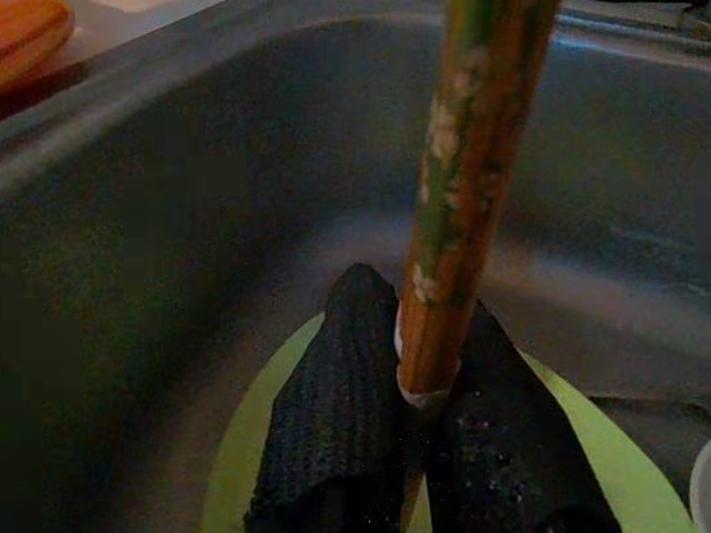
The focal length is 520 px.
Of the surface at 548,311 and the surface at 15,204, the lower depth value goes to the surface at 15,204.
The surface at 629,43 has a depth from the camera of 286 mm.
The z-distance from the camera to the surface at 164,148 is 210 mm.
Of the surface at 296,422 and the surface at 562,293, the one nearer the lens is the surface at 296,422.
